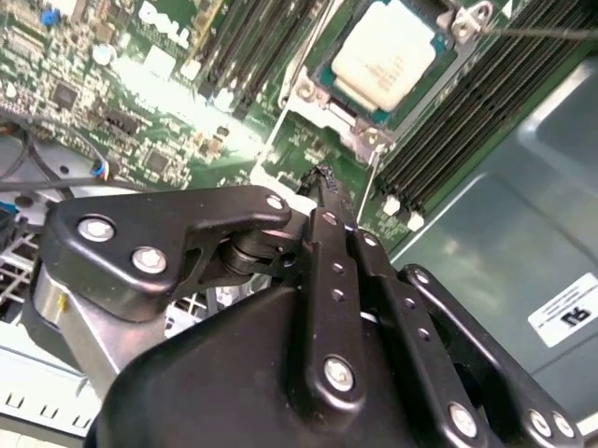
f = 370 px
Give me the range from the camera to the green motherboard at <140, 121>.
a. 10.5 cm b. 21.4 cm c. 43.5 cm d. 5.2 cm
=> b
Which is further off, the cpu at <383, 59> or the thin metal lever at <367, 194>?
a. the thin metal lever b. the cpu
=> a
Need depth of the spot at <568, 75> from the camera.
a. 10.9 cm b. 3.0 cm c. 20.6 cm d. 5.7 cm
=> c
